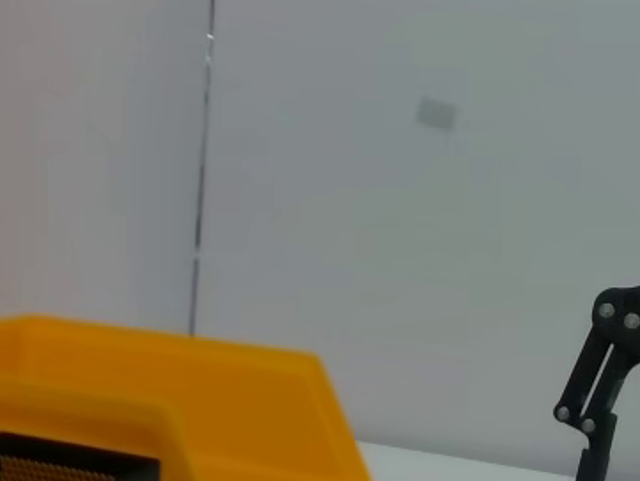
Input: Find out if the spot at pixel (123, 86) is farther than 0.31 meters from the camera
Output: Yes
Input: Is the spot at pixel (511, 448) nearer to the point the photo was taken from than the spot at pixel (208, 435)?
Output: No
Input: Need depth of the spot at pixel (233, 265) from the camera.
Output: The depth is 0.873 meters.
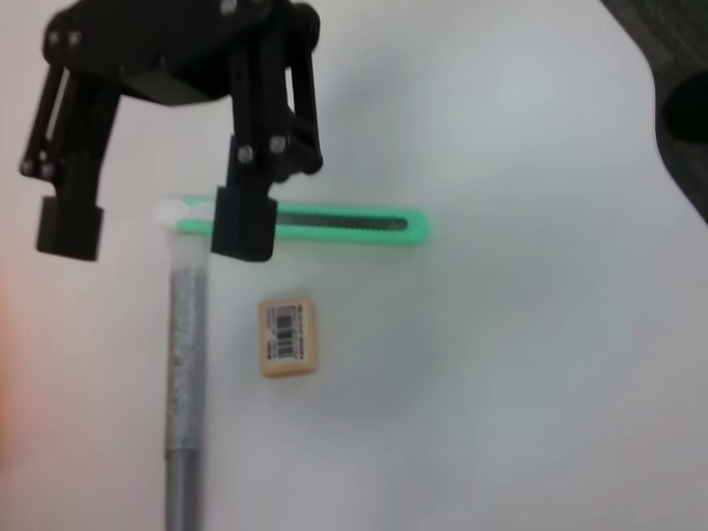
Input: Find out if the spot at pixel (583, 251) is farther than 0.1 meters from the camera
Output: Yes
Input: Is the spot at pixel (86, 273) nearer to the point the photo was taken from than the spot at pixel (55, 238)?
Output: No
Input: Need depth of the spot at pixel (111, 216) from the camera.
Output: The depth is 0.328 meters.
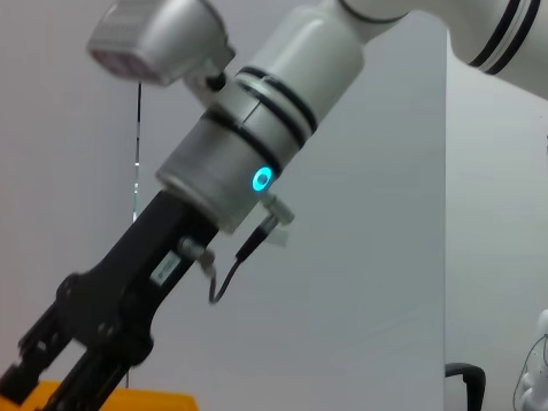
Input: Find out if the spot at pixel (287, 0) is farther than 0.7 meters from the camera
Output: Yes
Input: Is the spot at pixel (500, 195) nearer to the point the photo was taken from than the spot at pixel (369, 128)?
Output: No
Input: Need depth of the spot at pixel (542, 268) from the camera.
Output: The depth is 2.385 meters.
